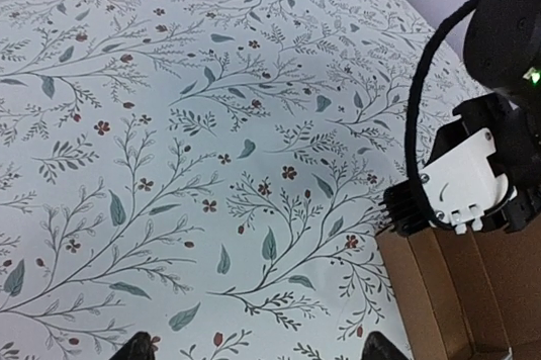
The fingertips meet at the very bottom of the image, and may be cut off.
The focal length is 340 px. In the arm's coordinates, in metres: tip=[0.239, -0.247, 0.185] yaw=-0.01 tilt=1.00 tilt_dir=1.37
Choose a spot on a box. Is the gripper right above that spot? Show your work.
Box: pixel (481, 296)
Where the gripper would land: (191, 355)
Offset right in the picture ≈ 0.298 m
Offset up in the picture ≈ 0.043 m
Picture right, in the arm's axes = (cos(yaw), sin(yaw)) = (cos(-0.01), sin(-0.01)) = (1.000, -0.010)
Picture up, in the arm's axes = (-sin(yaw), cos(yaw)) = (0.010, 1.000)
Move = offset right × picture right + offset up × picture up = 0.298 × (1.000, -0.010) + 0.043 × (0.010, 1.000) = (0.298, 0.040) m
Target = tip + move = (0.239, -0.247) + (0.298, 0.040) = (0.537, -0.207) m
Length of the move = √(0.298² + 0.040²) = 0.301 m
Lined up (within 0.02 m)? 0.301 ≥ 0.02, so no
